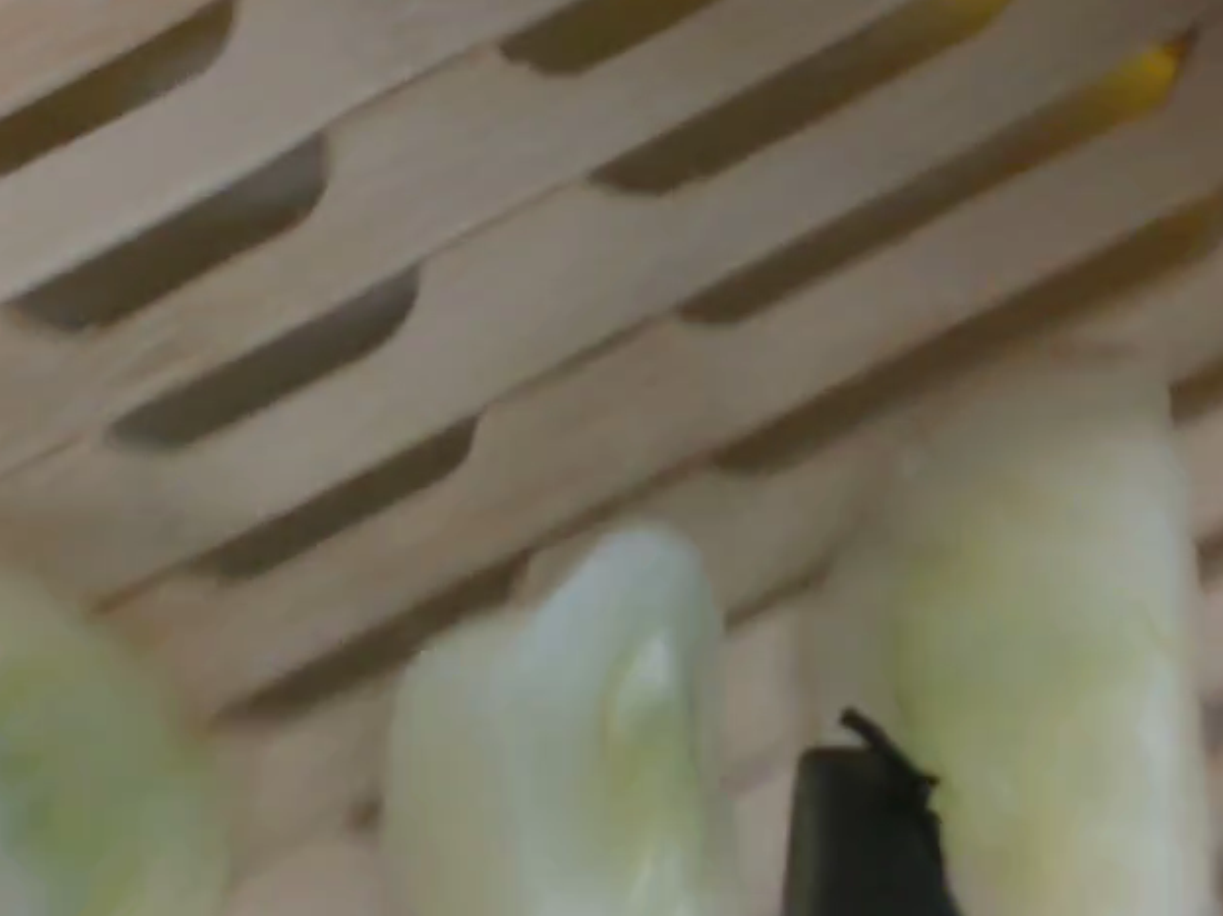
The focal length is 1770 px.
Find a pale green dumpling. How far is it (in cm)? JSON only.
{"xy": [1011, 604], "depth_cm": 14.7}
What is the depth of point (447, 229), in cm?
16.1
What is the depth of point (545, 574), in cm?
16.1
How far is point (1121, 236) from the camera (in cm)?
16.2
